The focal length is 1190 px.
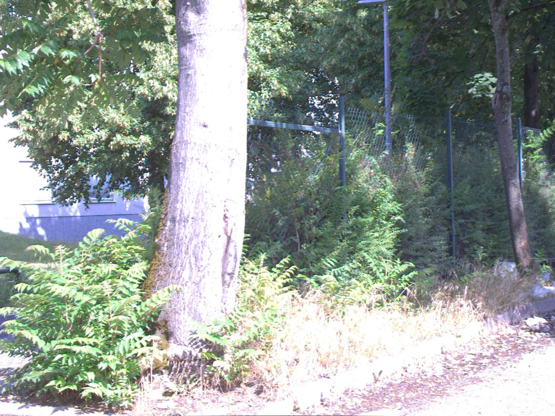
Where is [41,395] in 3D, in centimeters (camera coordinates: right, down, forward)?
(-161, 127, 814)

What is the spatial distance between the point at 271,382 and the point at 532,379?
228 cm

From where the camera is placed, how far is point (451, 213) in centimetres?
1363

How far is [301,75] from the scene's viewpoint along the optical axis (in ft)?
84.4

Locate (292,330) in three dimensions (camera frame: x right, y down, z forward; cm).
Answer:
(10, 86, 836)

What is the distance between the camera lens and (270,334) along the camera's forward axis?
7868 millimetres

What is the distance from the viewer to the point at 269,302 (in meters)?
8.30

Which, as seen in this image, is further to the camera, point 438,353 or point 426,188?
point 426,188

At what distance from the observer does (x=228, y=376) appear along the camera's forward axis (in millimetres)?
7703

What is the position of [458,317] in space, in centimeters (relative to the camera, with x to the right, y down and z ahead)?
(166, 101, 1095)

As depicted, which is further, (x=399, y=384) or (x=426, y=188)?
(x=426, y=188)

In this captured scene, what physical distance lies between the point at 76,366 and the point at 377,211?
4382mm

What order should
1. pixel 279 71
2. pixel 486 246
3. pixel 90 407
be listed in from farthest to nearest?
pixel 279 71, pixel 486 246, pixel 90 407

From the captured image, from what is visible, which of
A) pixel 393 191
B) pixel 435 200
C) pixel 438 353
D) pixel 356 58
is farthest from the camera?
pixel 356 58

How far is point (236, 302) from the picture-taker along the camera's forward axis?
832 centimetres

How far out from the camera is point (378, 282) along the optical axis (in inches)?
444

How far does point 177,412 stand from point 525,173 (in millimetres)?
9729

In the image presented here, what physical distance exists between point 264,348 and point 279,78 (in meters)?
16.4

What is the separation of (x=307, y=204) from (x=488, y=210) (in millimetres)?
4561

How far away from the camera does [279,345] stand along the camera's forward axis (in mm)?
8006

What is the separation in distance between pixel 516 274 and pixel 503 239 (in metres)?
1.76

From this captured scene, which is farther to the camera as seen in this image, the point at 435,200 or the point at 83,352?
the point at 435,200

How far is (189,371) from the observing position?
25.9 feet
